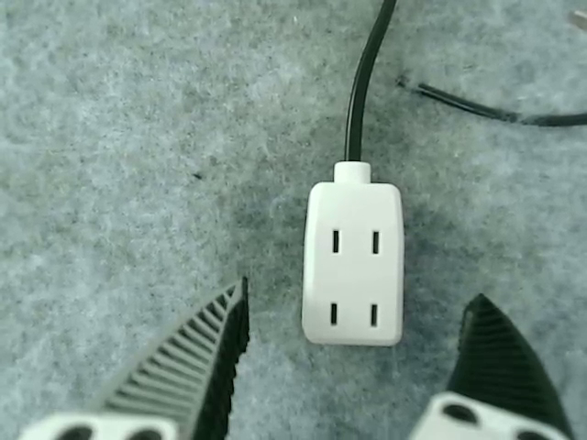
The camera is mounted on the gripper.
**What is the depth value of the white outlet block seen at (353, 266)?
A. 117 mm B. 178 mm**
A. 117 mm

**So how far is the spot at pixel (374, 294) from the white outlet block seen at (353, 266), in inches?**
0.4 in.

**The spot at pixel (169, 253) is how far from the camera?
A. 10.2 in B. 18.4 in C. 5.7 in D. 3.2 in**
C. 5.7 in

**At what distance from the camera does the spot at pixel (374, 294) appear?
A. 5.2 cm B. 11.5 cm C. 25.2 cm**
B. 11.5 cm

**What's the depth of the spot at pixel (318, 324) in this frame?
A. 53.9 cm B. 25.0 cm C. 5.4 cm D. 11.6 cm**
D. 11.6 cm

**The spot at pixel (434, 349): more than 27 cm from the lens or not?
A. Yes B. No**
B. No

